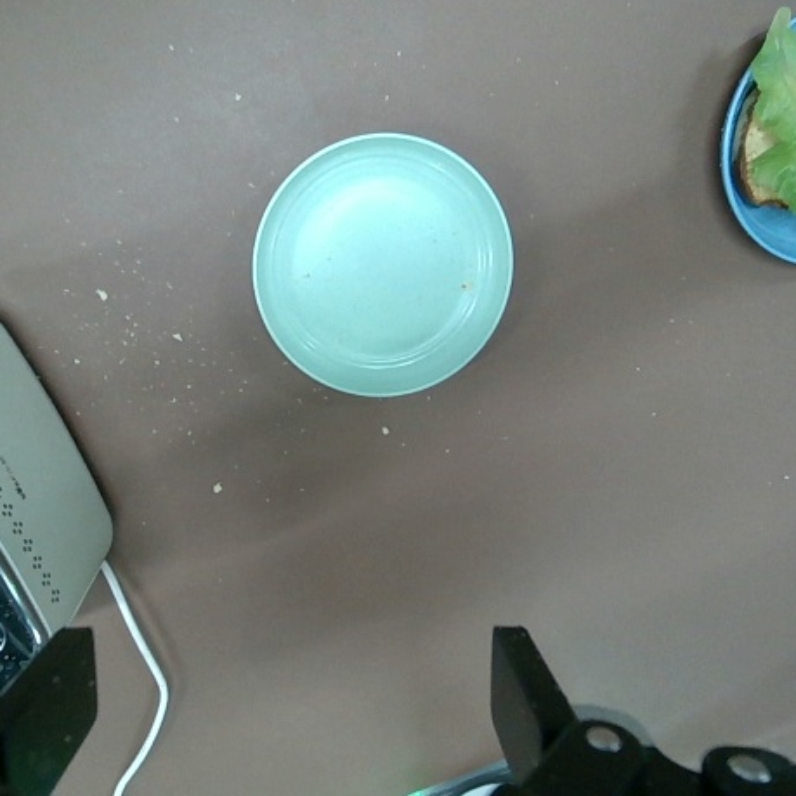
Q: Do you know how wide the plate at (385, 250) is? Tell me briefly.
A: My estimate is 19.8 cm.
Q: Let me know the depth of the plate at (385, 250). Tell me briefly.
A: The plate at (385, 250) sits about 52.2 cm away.
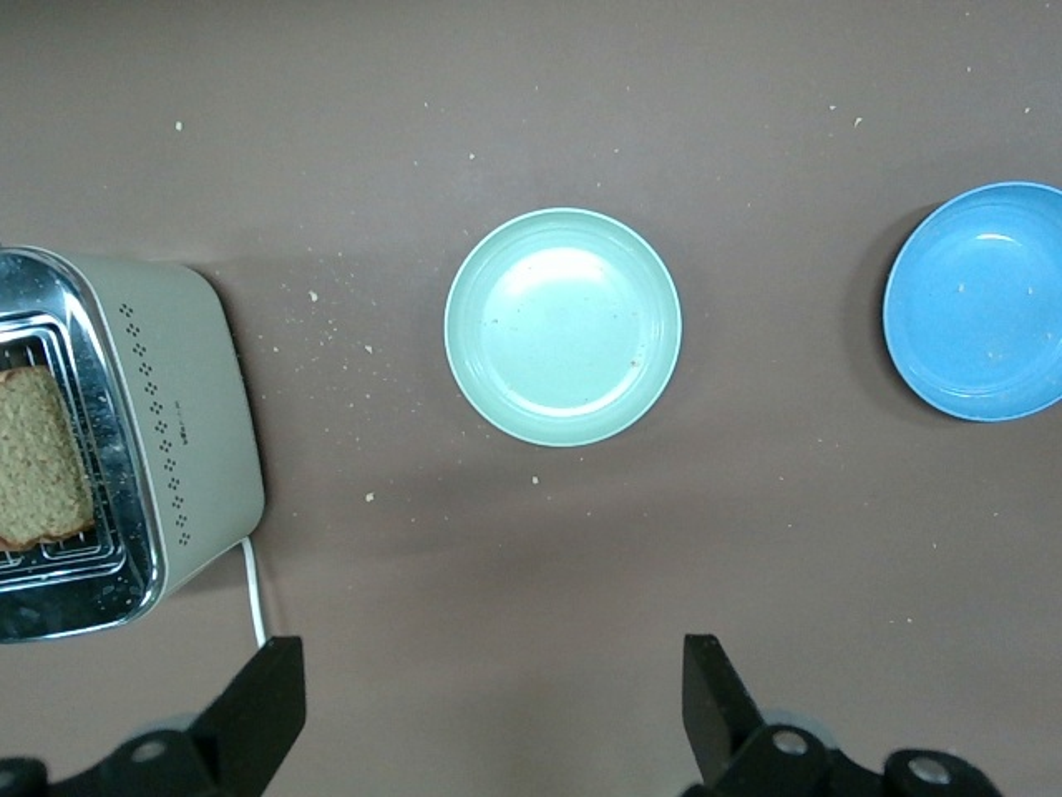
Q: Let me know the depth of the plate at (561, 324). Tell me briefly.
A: The plate at (561, 324) sits about 55.3 cm away.
